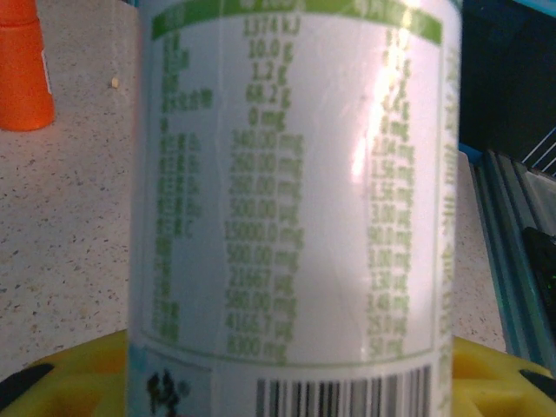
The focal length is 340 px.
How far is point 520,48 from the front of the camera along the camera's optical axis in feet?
1.59

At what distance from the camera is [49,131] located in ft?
1.00

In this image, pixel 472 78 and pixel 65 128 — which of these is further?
pixel 472 78

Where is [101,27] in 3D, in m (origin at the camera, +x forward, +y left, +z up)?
(0.487, 0.257, 0.263)

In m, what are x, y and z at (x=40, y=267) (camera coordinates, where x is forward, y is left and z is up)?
(0.215, 0.153, -0.038)

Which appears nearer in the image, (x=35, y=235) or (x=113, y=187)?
(x=35, y=235)

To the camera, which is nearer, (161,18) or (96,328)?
(161,18)

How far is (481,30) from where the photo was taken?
0.49 meters

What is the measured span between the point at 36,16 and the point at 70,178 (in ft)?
0.41

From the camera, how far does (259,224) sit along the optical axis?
0.141ft

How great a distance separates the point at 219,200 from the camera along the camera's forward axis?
44mm

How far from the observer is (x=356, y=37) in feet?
0.14

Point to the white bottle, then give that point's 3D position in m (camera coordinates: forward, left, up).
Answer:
(295, 200), at (0.043, -0.002, 0.001)

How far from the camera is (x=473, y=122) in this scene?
1.845 feet

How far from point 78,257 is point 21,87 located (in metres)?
0.15

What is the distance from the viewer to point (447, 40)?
50mm

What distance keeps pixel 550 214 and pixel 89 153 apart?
0.58 meters

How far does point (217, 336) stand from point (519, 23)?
2.020ft
